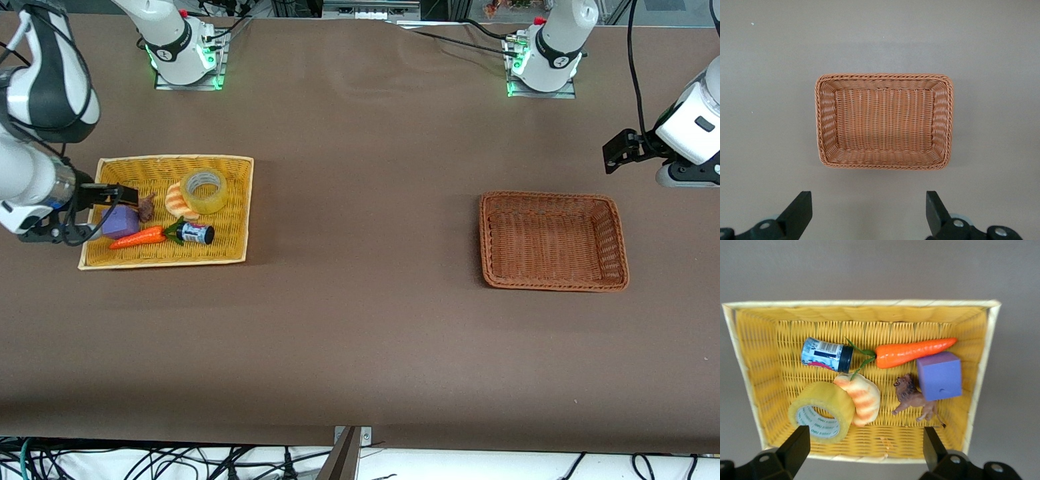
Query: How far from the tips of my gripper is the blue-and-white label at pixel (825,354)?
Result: 182 millimetres.
